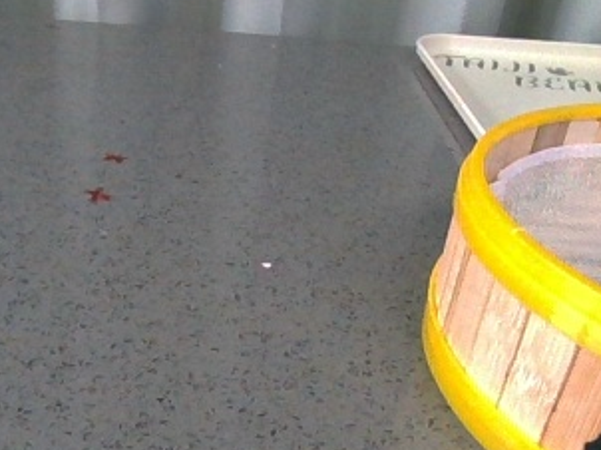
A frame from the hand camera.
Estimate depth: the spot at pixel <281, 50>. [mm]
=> Close to 681 millimetres.
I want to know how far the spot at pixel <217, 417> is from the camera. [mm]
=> The camera is 262 millimetres from the spot at pixel <217, 417>.
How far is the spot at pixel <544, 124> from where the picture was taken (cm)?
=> That's 36.1 centimetres.
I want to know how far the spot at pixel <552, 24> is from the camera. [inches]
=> 30.3 inches or so.
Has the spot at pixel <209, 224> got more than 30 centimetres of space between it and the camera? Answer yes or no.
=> Yes.
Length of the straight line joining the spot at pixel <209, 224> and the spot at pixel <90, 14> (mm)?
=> They're about 391 millimetres apart.
